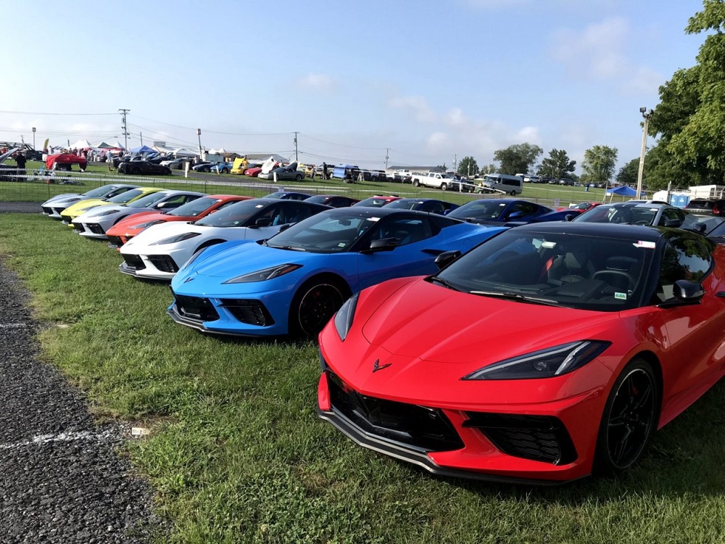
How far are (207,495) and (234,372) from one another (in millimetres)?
1558

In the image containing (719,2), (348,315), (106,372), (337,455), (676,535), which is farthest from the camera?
(719,2)

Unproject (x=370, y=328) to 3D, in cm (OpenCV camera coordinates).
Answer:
(5, 34, 315)

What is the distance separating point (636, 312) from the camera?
288 centimetres

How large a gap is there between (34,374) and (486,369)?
358 centimetres

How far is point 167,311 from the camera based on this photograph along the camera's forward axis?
17.8ft

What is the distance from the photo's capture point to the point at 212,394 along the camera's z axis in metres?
3.70

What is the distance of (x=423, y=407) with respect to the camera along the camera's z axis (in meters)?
2.46

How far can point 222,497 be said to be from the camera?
250 cm

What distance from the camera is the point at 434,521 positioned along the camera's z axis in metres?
2.37

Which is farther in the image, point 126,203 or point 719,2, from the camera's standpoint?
point 719,2

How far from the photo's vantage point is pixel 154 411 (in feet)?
11.5

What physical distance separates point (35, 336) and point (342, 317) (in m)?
3.42

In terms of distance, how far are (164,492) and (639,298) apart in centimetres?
281

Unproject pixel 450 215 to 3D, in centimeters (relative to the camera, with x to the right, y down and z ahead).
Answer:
(202, -130, 1179)

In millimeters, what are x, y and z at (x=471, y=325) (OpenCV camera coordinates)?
(613, 299, 2895)

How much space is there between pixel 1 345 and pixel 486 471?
4.53 m

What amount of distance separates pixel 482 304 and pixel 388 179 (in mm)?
64799

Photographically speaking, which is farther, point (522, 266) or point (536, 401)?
point (522, 266)

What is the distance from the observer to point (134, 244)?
7641 millimetres

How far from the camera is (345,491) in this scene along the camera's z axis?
2.58 m

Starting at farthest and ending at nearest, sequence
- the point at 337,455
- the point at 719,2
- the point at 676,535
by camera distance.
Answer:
1. the point at 719,2
2. the point at 337,455
3. the point at 676,535

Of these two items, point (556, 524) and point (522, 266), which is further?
point (522, 266)
